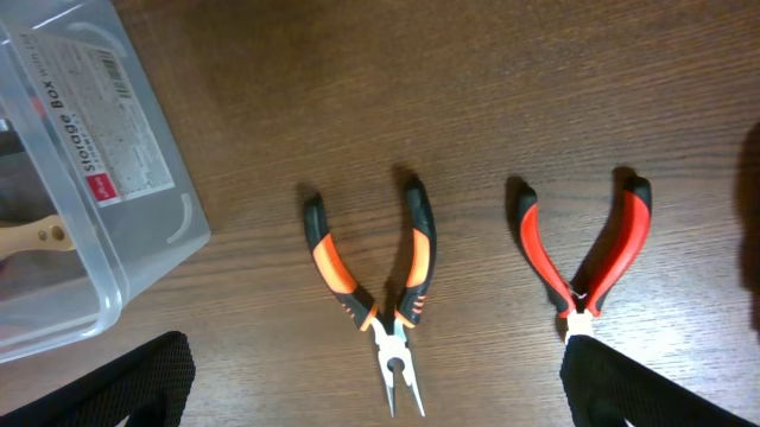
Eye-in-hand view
the pliers near x=358, y=301 distance from fingertips: 15cm
the white label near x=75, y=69 ahead of fingertips along the gripper's axis: 13cm
lateral and vertical TCP move to the white label: 15cm to the left / 6cm up
